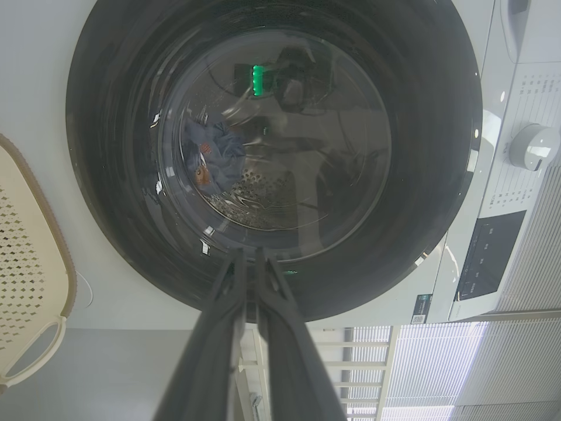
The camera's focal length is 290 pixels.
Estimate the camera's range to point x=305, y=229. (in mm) 439 mm.
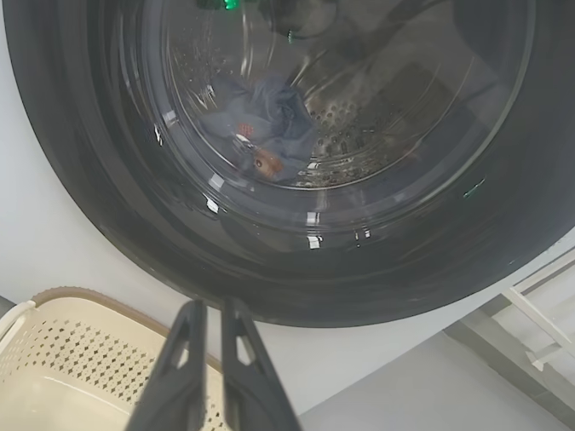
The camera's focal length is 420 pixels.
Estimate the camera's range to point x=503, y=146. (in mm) 382 mm.
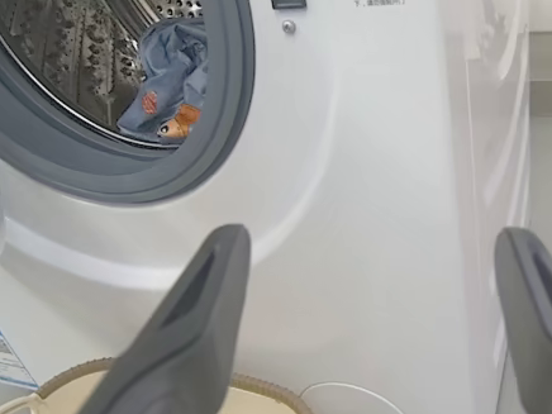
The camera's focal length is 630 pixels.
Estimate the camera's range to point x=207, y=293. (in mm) 92 mm.
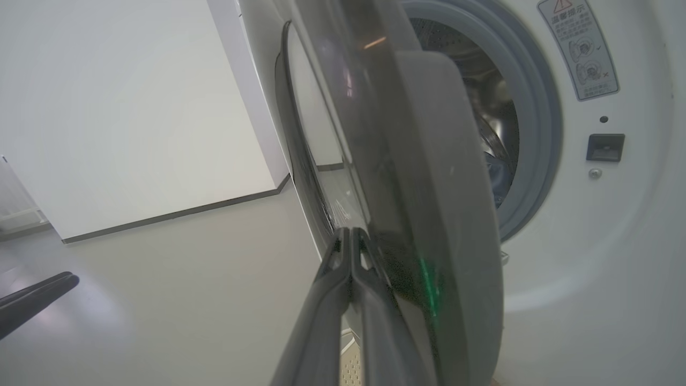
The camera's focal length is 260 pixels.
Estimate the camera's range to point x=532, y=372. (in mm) 341 mm.
